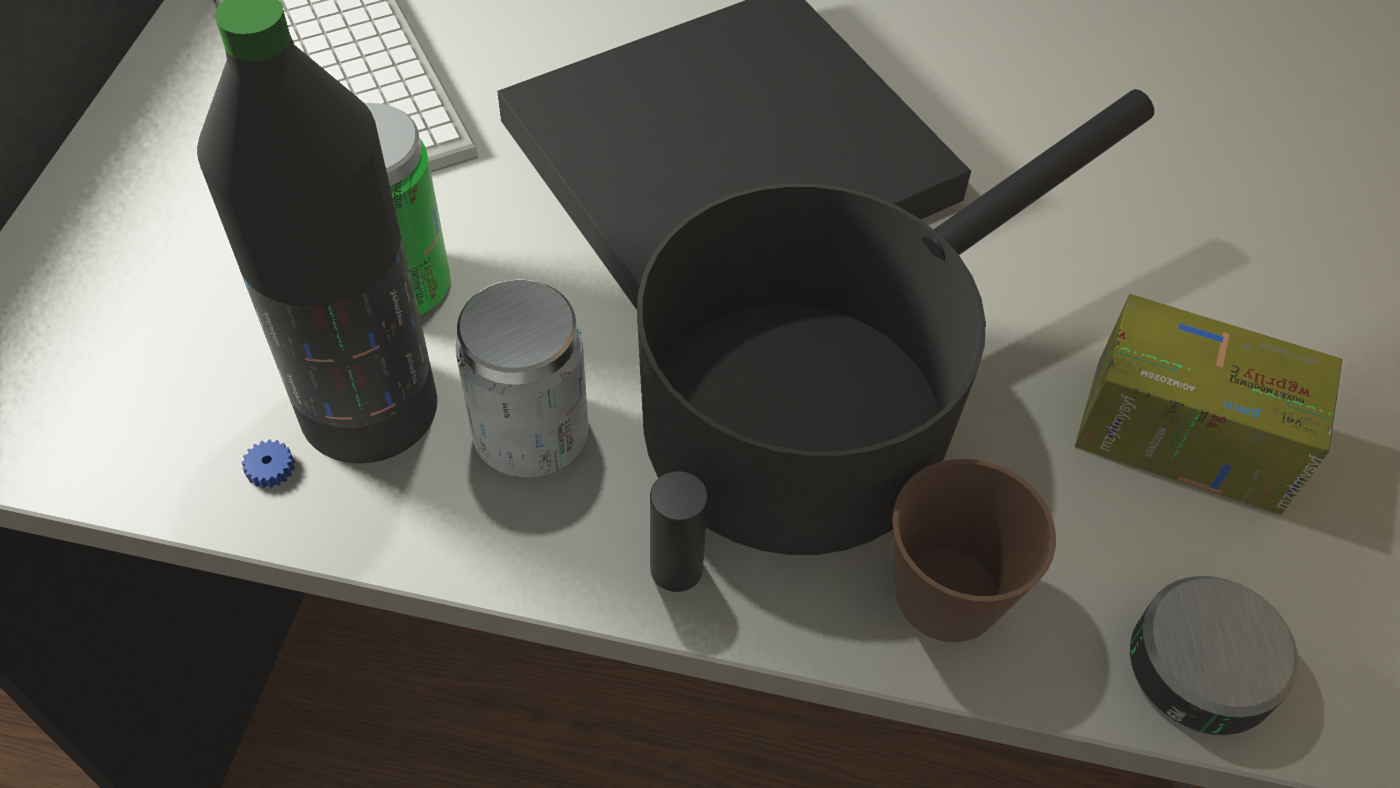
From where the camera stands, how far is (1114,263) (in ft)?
3.101

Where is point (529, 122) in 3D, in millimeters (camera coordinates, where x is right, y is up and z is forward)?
(-123, 196, 965)

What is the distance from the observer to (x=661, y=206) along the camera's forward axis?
921 millimetres

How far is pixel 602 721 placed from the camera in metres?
1.558

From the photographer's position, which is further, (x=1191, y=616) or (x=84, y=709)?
(x=84, y=709)

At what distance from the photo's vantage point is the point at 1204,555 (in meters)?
0.810

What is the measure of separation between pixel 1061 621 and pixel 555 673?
0.918m

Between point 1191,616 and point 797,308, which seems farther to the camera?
point 797,308

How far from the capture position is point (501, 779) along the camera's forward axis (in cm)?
151.5

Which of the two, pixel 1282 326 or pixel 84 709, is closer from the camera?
pixel 1282 326

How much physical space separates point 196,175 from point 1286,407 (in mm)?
753

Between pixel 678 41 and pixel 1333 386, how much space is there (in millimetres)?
526

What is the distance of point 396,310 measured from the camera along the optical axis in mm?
746

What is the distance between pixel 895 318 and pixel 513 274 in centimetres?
26.4

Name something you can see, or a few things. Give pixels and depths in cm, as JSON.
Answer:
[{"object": "gear", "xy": [268, 463], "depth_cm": 81.8}, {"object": "jar", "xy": [523, 377], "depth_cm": 74.2}]

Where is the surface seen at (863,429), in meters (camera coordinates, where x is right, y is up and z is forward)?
(0.104, -0.023, 0.852)

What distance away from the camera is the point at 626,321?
90.2cm

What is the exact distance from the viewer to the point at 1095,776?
1.537 metres
